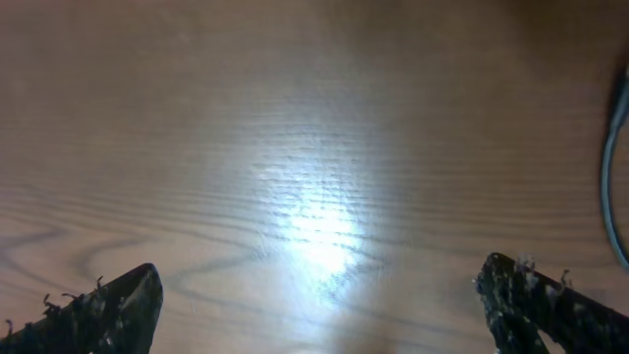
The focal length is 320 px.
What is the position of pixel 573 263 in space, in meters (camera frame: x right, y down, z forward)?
(0.163, 0.054, 0.196)

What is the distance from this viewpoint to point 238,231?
24.2cm

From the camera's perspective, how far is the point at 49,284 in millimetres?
317

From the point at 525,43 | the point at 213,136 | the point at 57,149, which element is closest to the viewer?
the point at 525,43

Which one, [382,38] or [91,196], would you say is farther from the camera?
[91,196]

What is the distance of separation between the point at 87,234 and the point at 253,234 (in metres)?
0.16

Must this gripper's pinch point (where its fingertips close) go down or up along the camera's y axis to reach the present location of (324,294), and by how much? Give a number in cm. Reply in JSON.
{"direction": "down", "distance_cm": 5.7}

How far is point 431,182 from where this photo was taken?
19.7cm

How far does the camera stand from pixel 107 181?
0.25 meters

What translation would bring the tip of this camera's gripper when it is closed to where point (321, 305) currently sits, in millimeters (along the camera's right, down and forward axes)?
(8, 68, 157)

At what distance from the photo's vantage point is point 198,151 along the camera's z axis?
0.22 metres

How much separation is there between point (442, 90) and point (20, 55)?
288 mm

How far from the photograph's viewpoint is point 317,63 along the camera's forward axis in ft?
0.61

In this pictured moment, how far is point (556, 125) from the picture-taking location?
0.17 metres

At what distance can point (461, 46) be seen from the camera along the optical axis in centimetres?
16.7

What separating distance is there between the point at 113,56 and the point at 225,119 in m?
0.09

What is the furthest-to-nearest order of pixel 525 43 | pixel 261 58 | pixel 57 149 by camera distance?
1. pixel 57 149
2. pixel 261 58
3. pixel 525 43

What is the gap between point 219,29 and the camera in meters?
0.19

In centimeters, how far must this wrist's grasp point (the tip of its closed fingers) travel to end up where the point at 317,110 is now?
12.6

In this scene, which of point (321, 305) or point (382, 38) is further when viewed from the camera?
point (321, 305)

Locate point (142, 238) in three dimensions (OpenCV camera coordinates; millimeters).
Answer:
(-142, 53, 266)

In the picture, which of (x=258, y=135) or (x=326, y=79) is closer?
(x=326, y=79)

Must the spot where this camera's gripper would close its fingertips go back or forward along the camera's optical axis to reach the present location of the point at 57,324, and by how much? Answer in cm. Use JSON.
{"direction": "back", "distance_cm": 3.1}

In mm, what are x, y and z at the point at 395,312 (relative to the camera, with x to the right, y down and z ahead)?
(63, 103, 239)

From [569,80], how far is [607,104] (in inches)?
0.93

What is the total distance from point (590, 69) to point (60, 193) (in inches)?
14.78

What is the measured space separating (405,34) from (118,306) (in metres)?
0.17
